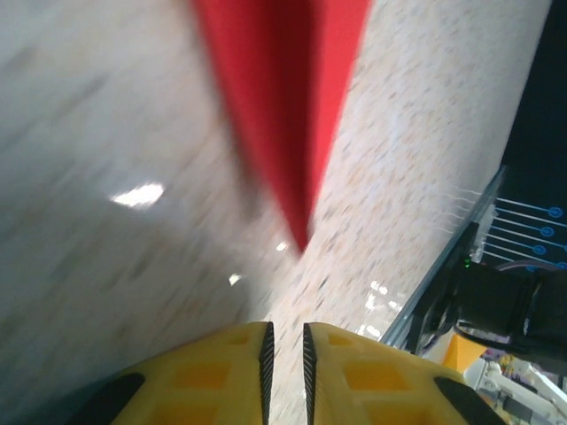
| depth reading for the point at column 503, row 208 (centimetres) | 60 |
| distance from the point at column 175, row 198 to the point at column 329, row 319 (centimetres) | 10 |
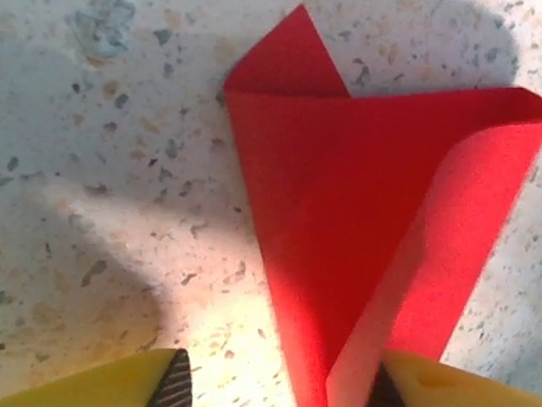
| depth reading for the point at column 450, row 230 (centimetres) | 13 |
| distance from the point at column 512, row 133 to the point at column 333, row 251 (centimetres) | 6 |
